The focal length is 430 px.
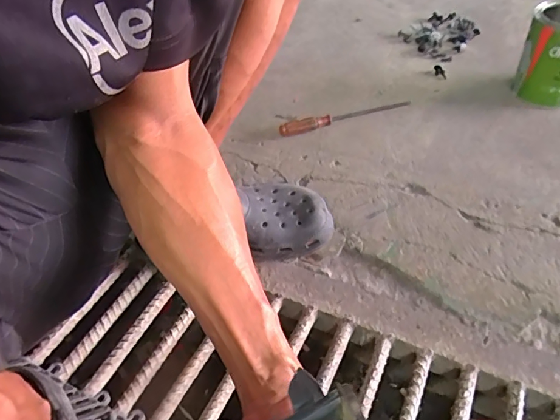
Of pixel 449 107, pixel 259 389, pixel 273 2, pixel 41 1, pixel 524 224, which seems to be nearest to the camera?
pixel 41 1

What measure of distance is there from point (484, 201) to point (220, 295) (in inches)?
16.69

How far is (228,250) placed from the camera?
333 mm

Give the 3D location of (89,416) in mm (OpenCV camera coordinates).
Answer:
(-197, 214, 448)

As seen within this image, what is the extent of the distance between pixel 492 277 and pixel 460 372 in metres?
0.126

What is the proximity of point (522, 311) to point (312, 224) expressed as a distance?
264 mm

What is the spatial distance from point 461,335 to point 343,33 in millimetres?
782

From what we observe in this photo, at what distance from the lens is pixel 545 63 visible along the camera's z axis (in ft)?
2.410

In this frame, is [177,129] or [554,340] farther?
[554,340]

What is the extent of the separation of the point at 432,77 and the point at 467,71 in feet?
0.235

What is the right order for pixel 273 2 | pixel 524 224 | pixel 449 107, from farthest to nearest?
pixel 449 107 > pixel 524 224 > pixel 273 2

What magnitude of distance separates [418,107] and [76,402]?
0.671 meters

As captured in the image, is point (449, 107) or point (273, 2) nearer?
point (273, 2)

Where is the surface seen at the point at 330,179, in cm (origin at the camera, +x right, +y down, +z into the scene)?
(7.7, -4.6, 65.8)

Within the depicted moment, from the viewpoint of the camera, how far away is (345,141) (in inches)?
27.87

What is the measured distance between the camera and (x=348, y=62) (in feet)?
2.950

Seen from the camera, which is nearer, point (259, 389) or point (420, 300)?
point (259, 389)

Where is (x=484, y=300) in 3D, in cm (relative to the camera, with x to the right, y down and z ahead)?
(24.1, 10.7, 50.9)

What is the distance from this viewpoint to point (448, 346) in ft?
1.570

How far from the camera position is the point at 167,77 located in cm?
30.4

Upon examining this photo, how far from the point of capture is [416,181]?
0.628 metres

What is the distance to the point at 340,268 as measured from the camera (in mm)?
576

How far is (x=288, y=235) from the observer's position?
56.3cm
